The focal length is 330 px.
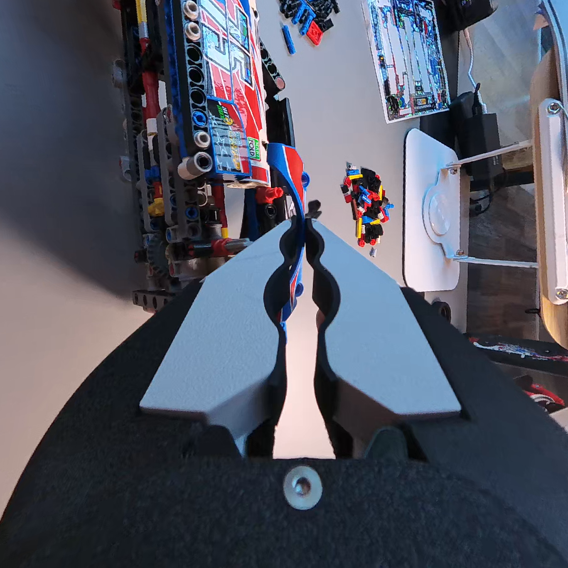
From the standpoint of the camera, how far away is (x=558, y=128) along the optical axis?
0.306 metres

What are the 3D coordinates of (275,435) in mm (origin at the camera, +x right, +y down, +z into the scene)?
(-6, 134, 315)

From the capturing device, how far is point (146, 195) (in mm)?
175

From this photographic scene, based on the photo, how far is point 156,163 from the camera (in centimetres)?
16.3

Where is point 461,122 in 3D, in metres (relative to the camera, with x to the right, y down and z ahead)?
(0.288, -0.260, 0.500)

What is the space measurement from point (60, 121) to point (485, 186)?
2.054 ft

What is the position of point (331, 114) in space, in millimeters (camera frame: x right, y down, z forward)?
(51, -182, 338)

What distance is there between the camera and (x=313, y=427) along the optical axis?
34.4 cm

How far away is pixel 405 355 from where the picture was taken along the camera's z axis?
7.5cm

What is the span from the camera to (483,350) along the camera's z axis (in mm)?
500

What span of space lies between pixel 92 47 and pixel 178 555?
10.44 inches

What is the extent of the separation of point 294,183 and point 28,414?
195mm

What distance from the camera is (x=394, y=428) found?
62mm

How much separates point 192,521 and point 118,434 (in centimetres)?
2.3

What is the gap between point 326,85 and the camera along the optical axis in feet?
1.091

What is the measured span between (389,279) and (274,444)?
260 mm

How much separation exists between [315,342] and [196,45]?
0.892 feet

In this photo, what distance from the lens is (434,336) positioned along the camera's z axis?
0.259ft
